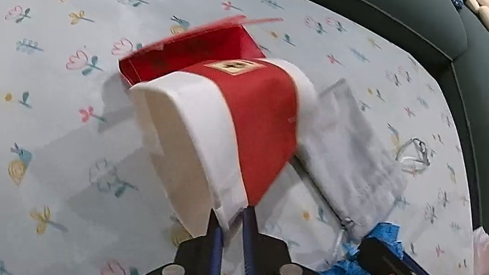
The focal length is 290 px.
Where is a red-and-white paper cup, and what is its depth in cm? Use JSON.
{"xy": [221, 128], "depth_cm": 10.5}
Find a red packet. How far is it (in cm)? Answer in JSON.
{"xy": [221, 39], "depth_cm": 18.4}
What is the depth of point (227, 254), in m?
0.145
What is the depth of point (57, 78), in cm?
14.8
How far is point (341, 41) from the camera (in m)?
0.246
